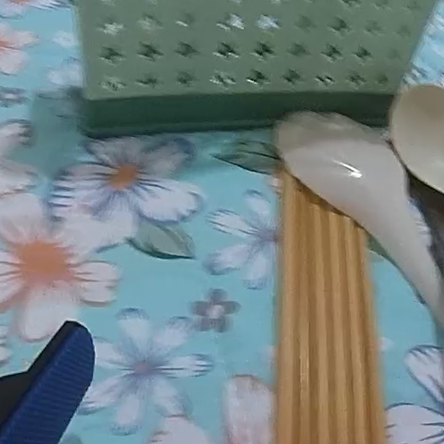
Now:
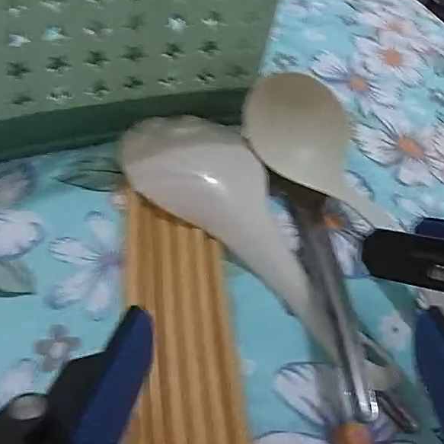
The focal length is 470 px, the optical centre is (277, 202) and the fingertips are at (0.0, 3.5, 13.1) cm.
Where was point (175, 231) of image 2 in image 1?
[327, 217]
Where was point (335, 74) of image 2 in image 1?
out of view
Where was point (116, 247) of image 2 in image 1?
[273, 224]
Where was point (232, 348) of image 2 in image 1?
[373, 326]
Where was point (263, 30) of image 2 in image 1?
[412, 44]
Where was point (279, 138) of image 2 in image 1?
[418, 144]
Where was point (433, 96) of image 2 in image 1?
out of view
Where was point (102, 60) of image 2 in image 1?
[268, 52]
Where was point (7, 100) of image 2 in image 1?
[173, 77]
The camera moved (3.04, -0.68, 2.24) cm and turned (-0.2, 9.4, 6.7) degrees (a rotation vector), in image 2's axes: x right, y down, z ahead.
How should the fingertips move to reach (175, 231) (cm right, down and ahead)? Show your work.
Same point in image 1: (327, 217)
Lens distortion: small
Without the rotation = (327, 217) rotated by (0.2, -9.4, -6.7) degrees = (251, 214)
Parallax in x = 251 - 175 = 76 px
Pixels from centre = 251 - 277 = -26 px
Depth = (focal length * move right - pixels from centre * move ahead) / parallax = (470 * 3.04 - (-26) * 2.24) / 76 = (1428.8 - (-58.24)) / 76 = 1487.04 / 76 = 19.6 cm
Right of the camera = (x - centre x) * depth / focal length = (175 - 277) * 19.6 / 470 = -4.3 cm
Down from the camera = (y - centre y) * depth / focal length = (231 - 202) * 19.6 / 470 = 1.2 cm
Offset = (right, down, depth) - fingertips = (-4.3, 1.2, 19.6) - (0.0, 3.5, 13.1) = (-4.3, -2.3, 6.5) cm
Would closing now pinch that exact spot? no
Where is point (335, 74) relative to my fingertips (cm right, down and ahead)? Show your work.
Same point in image 1: out of view, so can't triangulate
Estimated depth ~ 30.6 cm
Right of the camera ~ 3.9 cm
Down from the camera ~ -8.6 cm
Offset = (right, down, depth) - fingertips = (3.9, -8.6, 30.6) - (0.0, 3.5, 13.1) = (3.9, -12.1, 17.5) cm
Would closing now pinch that exact spot? no
